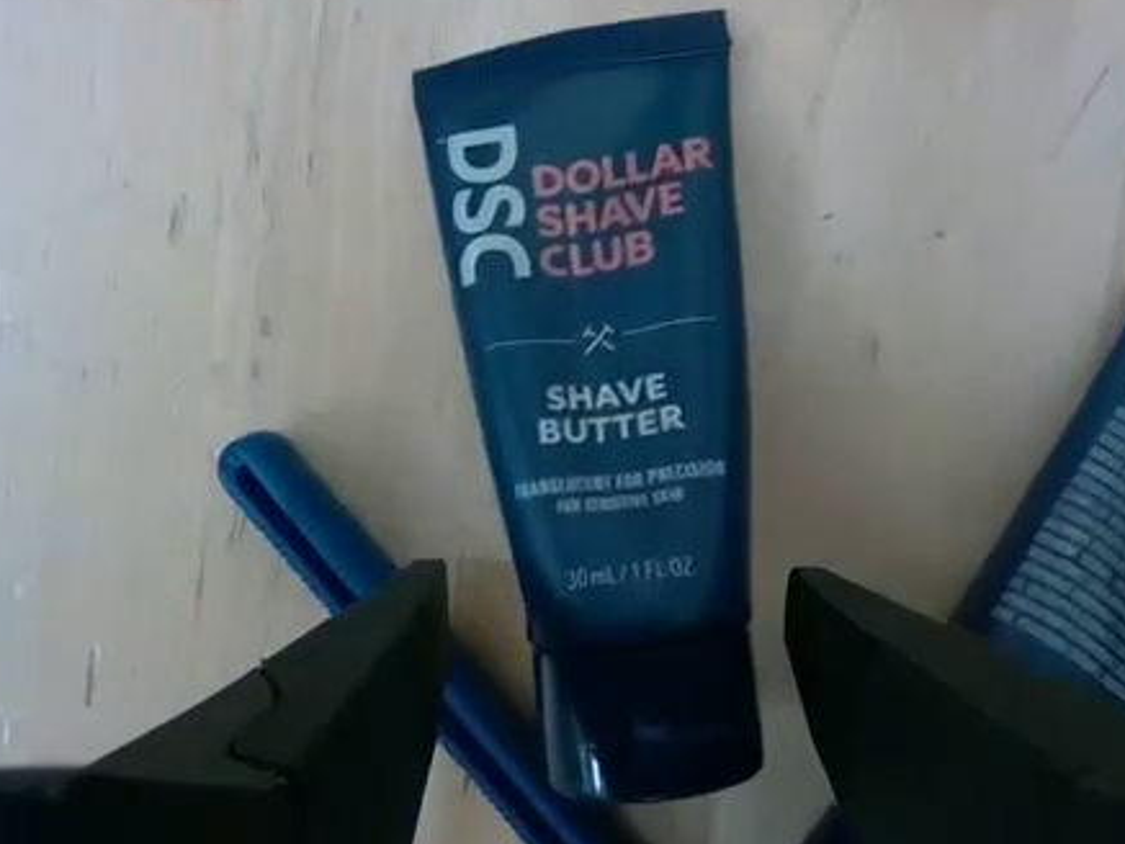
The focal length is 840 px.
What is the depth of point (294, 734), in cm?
6.3
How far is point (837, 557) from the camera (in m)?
0.116
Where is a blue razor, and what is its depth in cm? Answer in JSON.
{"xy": [320, 536], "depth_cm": 11.8}
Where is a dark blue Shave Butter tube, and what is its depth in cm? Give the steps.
Location: (595, 369)
Opposite edges: (483, 437), (748, 395)
Size in the image = √((748 − 483)² + (437 − 395)²) = 268 px
Physical size ≈ 3.4 cm
Depth = focal length × physical size ÷ size in the image = 840 × 3.4 ÷ 268 = 10.7 cm
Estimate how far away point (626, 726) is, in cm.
10.2
